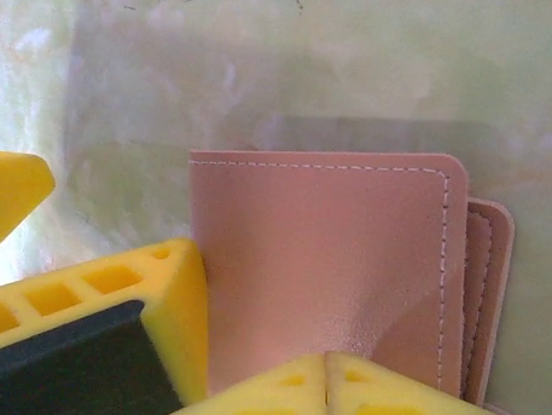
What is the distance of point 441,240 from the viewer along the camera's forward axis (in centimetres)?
8.7

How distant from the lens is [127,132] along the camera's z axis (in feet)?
0.526

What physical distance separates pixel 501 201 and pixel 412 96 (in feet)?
0.091

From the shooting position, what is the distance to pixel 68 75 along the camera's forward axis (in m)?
0.179

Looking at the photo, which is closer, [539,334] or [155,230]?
[539,334]

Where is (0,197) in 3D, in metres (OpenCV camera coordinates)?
(-0.099, -0.004, 0.178)

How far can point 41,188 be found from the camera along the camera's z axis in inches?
7.38

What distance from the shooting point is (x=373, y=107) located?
0.101m

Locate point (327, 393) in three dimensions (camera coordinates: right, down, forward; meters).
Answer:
(0.008, 0.029, 0.074)

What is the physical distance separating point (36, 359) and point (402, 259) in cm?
6.5

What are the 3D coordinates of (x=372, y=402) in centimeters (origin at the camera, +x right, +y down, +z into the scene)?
(1.5, 2.9, 7.1)

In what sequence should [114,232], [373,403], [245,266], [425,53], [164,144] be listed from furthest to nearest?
[114,232]
[164,144]
[245,266]
[425,53]
[373,403]

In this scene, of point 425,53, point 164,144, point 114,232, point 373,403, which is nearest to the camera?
point 373,403

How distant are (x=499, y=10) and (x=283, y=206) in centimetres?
5.9

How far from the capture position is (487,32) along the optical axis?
0.083m

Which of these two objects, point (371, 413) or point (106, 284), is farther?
point (106, 284)

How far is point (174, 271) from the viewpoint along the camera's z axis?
10.4 centimetres

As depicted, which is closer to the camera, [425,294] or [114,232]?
[425,294]

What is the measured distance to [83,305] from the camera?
0.088 metres

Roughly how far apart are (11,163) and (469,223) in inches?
6.33

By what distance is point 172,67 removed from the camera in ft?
0.463

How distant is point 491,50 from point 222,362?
9.7 cm

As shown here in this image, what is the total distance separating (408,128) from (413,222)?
0.80 inches
